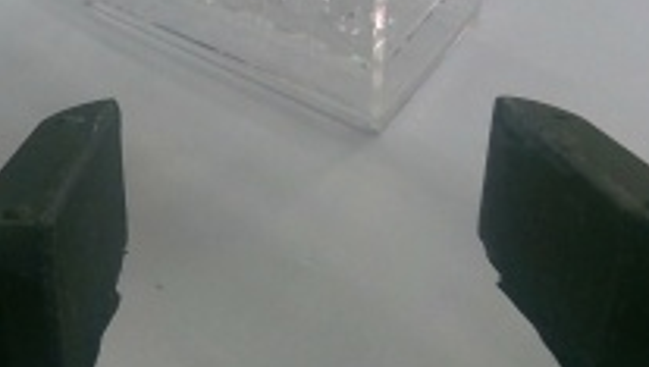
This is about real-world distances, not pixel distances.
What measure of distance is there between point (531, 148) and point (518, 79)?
179 mm

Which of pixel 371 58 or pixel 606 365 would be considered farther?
pixel 371 58

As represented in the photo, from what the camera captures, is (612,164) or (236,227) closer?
(612,164)

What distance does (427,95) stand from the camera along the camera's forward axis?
0.259 metres

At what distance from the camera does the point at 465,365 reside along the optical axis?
193mm

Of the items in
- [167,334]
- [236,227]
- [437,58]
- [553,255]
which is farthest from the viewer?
[437,58]

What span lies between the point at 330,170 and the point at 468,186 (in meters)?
0.046

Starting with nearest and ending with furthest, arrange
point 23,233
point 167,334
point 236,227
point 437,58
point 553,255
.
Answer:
point 23,233 → point 553,255 → point 167,334 → point 236,227 → point 437,58

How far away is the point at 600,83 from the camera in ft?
0.859

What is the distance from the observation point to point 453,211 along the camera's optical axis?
22.5cm

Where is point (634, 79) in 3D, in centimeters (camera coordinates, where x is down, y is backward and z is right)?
(-3.9, -26.3, 11.4)

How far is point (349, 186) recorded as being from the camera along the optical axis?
232 mm

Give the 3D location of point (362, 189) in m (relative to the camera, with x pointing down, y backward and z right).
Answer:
(0.002, -0.231, 0.012)

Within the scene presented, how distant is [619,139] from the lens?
0.245 meters

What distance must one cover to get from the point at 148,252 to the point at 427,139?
10.4 centimetres

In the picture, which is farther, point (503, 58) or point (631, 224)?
point (503, 58)

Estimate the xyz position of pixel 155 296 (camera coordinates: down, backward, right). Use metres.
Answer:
(0.034, -0.205, -0.052)

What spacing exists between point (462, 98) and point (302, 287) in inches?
3.89

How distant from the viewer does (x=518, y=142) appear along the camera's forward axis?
0.317ft

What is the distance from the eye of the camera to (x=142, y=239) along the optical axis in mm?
218

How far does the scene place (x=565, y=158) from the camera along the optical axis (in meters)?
0.088

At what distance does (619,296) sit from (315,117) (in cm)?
18.1

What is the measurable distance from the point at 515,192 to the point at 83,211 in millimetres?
59
